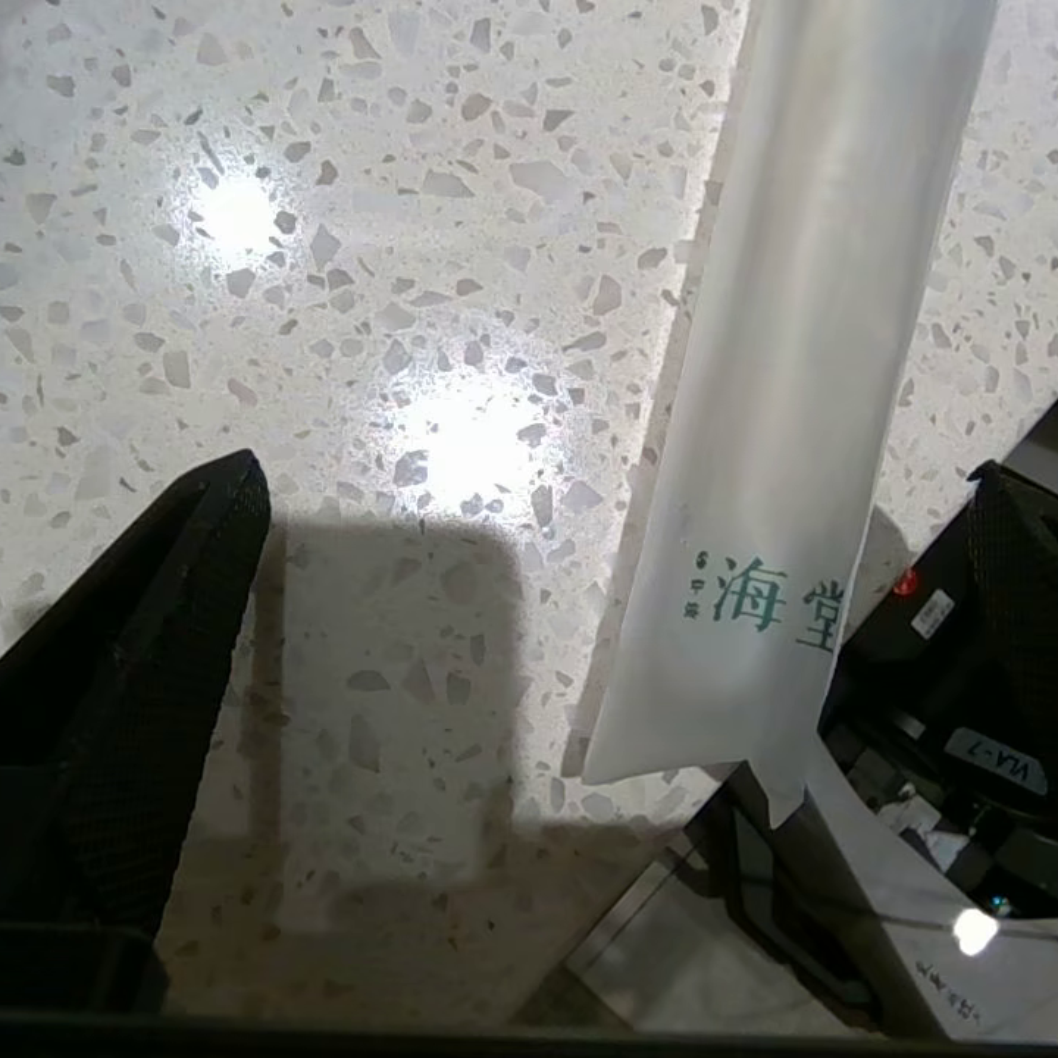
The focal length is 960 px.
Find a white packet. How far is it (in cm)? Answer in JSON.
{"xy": [863, 63], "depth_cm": 13.6}
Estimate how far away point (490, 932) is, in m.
0.139
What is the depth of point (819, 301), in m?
0.127
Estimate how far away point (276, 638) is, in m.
0.135
